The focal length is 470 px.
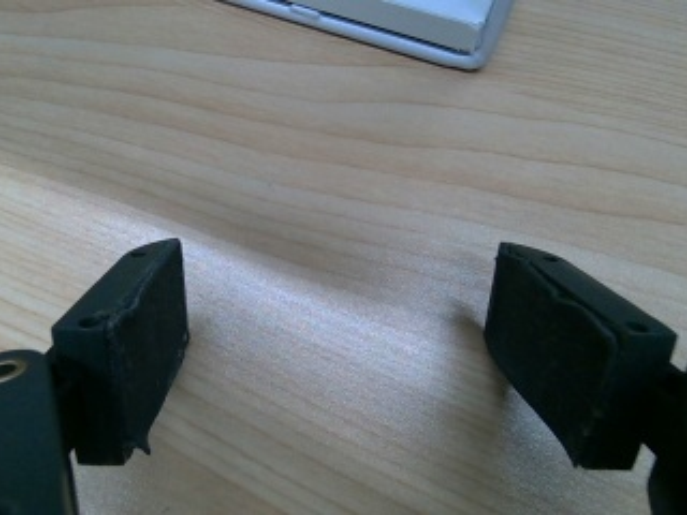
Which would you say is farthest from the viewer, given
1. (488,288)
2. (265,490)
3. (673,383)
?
(488,288)

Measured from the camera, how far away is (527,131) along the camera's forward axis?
0.462 feet

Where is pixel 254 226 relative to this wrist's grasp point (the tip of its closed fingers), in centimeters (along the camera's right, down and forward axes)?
(-2.1, -1.4, 0.5)

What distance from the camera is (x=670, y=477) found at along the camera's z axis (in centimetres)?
6.6

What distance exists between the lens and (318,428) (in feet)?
0.315

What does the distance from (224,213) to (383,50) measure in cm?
7.9

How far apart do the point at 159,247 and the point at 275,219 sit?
0.039 metres

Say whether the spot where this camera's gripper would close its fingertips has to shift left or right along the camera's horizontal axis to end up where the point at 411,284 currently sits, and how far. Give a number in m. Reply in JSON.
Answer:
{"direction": "right", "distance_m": 0.018}

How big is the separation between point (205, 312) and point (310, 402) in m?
0.032

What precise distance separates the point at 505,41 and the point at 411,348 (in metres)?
0.113

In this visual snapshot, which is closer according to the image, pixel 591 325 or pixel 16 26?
pixel 591 325

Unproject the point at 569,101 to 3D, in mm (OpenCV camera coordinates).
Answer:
(68, -47, 148)

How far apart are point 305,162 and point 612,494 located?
100 millimetres

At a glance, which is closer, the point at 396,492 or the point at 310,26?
the point at 396,492

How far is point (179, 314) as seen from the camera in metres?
0.090

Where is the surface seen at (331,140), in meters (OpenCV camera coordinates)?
(-0.004, -0.033, 0.133)

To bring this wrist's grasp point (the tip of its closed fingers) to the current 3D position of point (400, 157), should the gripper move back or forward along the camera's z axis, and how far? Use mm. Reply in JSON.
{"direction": "forward", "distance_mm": 19}

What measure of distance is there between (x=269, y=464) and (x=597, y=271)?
0.296 ft

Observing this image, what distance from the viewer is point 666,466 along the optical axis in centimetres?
6.7

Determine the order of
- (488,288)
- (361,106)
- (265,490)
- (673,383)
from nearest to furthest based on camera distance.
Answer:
(673,383)
(265,490)
(488,288)
(361,106)

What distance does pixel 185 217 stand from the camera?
11.7 centimetres

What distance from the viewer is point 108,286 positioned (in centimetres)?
7.0

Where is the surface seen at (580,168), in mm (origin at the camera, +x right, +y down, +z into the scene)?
(65, -25, 136)

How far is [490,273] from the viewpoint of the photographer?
0.384 feet

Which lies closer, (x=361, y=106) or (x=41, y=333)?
(x=41, y=333)

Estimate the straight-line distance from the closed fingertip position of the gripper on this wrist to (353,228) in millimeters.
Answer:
16

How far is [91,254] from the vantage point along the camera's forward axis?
10.9cm
